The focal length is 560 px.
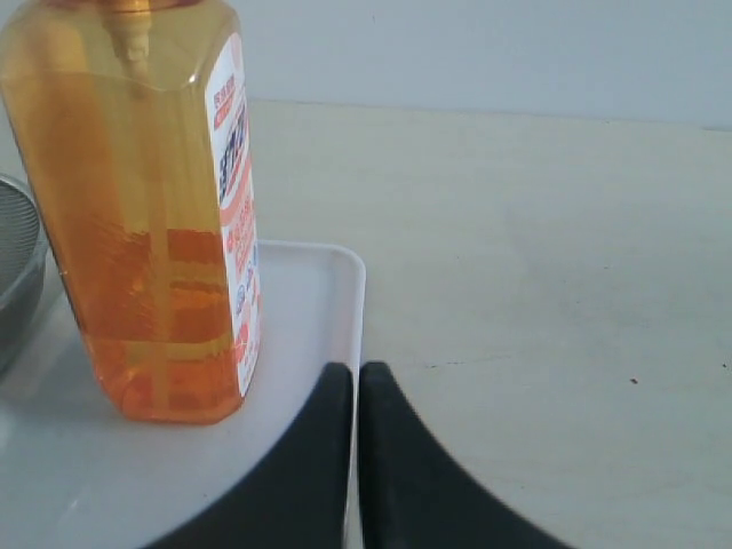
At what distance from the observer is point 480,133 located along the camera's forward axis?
62.2cm

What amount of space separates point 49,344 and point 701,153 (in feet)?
2.056

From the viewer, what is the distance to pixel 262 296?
1.285 feet

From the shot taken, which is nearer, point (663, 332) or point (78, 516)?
point (78, 516)

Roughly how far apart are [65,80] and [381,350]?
0.763 feet

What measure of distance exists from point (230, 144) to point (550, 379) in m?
0.238

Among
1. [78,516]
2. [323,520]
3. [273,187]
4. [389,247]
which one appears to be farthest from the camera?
[273,187]

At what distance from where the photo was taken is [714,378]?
35.2 cm

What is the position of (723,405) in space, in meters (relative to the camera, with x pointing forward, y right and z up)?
(0.335, 0.211, -0.090)

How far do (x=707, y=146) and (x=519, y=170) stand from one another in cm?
22.9

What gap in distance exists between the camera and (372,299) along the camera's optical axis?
39.8 centimetres

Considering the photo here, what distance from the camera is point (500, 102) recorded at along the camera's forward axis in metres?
0.659

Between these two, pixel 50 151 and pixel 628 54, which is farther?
pixel 628 54

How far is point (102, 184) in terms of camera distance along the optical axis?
0.219 m

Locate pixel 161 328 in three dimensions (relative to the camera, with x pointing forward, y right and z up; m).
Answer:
(0.266, -0.095, -0.036)

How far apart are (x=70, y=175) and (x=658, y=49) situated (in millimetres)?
615

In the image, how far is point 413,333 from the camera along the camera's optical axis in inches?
14.62

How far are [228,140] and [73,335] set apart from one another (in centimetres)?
20.7

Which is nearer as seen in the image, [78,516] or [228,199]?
[228,199]

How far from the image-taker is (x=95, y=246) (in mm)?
237

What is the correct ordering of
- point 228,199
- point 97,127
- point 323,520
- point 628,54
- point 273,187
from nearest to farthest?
point 323,520 < point 97,127 < point 228,199 < point 273,187 < point 628,54

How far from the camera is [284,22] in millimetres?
610

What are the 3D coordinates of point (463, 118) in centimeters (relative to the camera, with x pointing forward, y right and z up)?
(65.4, 11.5, 15.6)
